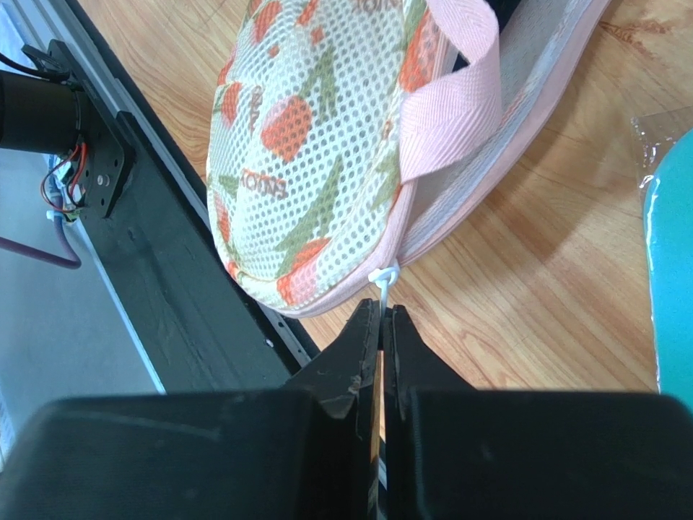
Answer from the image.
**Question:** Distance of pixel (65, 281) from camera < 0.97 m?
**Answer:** Yes.

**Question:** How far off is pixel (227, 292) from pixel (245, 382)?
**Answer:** 0.059 m.

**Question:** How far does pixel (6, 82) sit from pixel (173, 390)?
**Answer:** 0.275 m.

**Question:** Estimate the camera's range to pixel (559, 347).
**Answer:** 0.173 m.

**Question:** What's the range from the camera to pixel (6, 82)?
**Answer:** 0.385 m.

